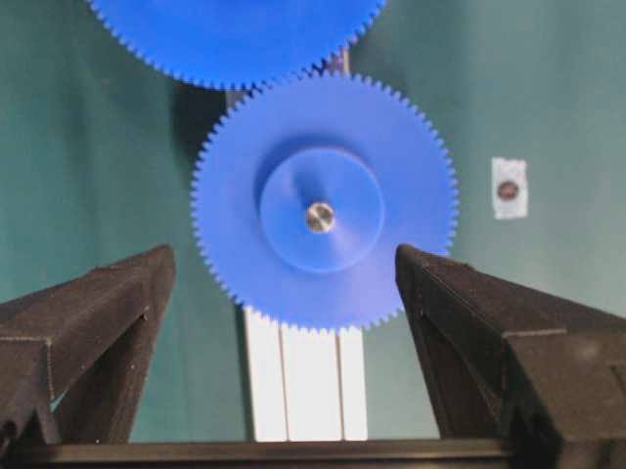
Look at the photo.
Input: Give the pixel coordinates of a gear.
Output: x=294, y=147
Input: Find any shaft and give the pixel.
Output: x=321, y=217
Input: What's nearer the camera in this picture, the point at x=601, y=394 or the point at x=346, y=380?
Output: the point at x=601, y=394
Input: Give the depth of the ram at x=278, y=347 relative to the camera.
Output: no ram in view
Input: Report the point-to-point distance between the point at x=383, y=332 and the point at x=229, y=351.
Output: 8.8 centimeters
